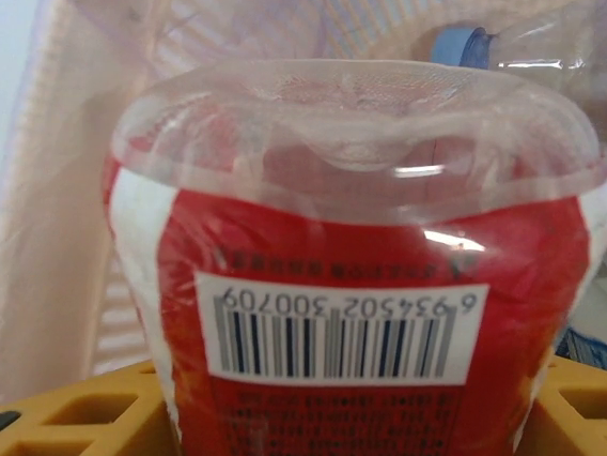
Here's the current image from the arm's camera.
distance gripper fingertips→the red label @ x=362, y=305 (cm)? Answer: 5.1cm
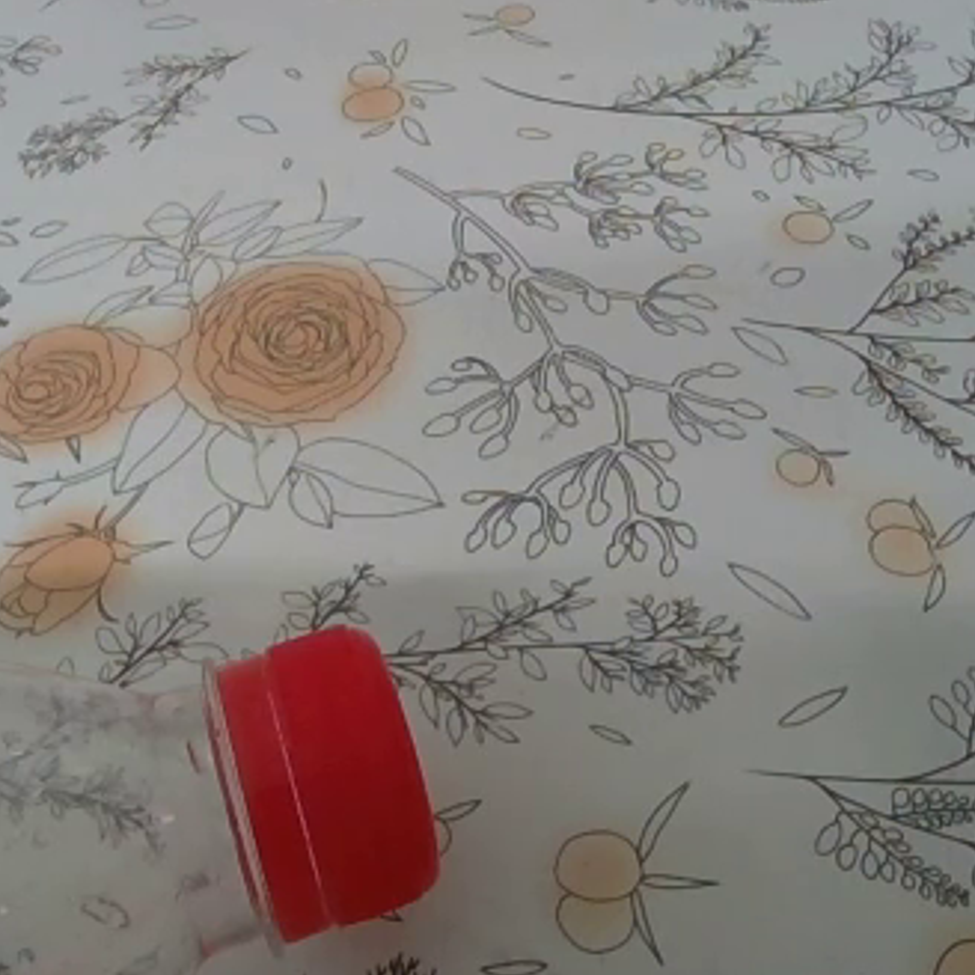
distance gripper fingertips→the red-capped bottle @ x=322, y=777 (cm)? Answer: 3.3cm
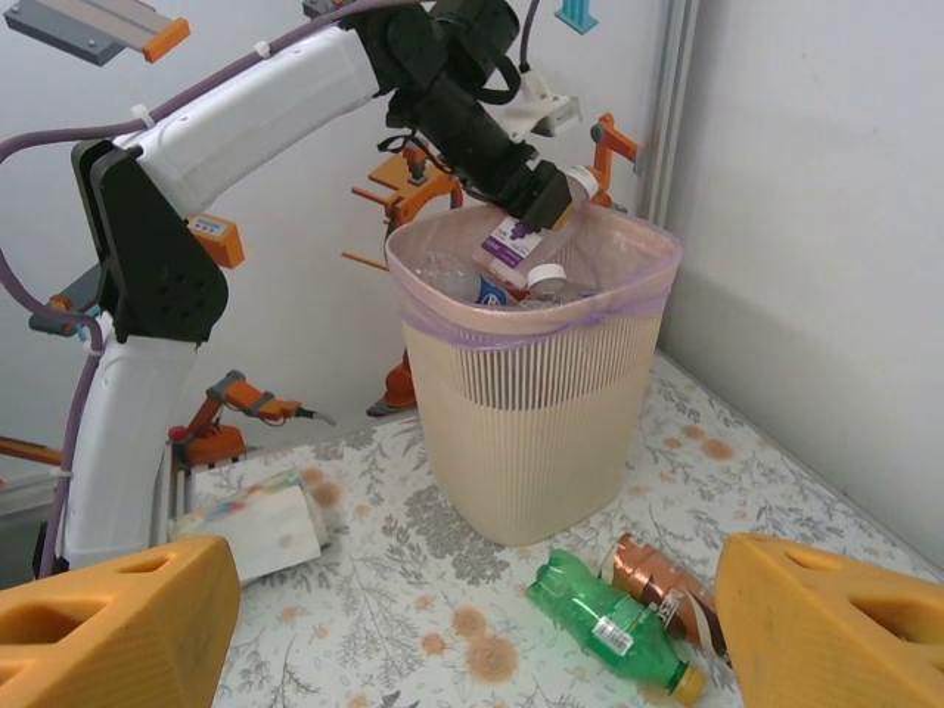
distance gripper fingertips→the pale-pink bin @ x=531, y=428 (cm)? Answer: 43.9cm
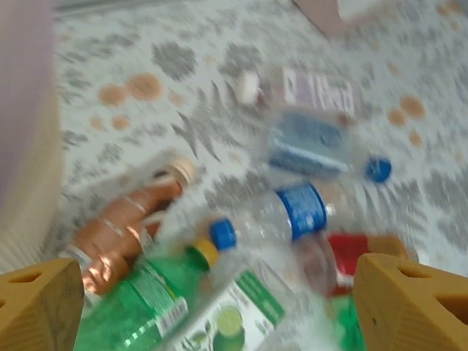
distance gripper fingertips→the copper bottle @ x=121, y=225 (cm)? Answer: 26.1cm
